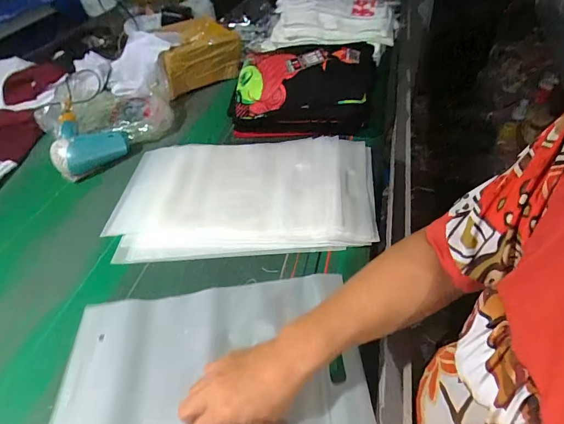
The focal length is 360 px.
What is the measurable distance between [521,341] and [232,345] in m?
0.32

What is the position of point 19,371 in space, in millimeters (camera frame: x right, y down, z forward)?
(-358, 217, 492)

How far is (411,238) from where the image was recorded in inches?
15.58

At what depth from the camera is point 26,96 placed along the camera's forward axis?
1.03 m

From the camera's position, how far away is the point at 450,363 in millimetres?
403

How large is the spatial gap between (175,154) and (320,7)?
0.57 meters

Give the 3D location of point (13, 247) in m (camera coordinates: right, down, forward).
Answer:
(-0.532, 0.071, 0.715)

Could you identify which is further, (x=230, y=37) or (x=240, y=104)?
(x=230, y=37)

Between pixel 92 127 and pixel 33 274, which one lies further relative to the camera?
pixel 92 127

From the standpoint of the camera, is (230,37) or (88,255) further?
(230,37)

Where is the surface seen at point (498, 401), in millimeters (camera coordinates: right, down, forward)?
(168, 147, 280)

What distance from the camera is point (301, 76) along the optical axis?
0.74m

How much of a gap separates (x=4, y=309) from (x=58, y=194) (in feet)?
0.81

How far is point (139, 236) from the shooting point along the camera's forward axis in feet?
1.97

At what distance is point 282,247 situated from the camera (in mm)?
563

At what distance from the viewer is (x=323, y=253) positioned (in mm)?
559

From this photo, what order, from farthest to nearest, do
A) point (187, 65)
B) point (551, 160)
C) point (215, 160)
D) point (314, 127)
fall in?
point (187, 65) > point (314, 127) > point (215, 160) > point (551, 160)

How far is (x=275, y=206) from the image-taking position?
609 mm

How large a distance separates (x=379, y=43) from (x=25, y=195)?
33.94 inches

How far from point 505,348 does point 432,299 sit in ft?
0.30

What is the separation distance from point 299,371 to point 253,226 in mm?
285

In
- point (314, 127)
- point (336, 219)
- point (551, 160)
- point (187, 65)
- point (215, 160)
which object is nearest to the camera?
point (551, 160)

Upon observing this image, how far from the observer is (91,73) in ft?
2.98
